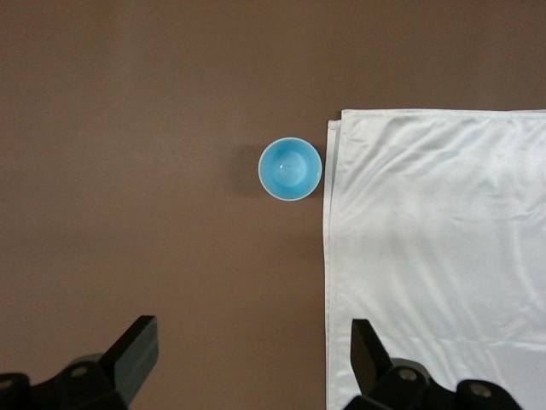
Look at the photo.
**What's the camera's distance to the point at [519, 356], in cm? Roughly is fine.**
Roughly 51 centimeters

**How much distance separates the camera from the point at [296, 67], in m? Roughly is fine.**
Roughly 0.47 meters

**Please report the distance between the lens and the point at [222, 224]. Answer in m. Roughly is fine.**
Roughly 0.50 meters

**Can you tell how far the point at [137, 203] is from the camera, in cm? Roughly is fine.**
Roughly 49 centimeters

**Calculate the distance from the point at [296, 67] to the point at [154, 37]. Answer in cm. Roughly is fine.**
Roughly 21 centimeters

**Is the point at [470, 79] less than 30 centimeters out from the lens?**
No

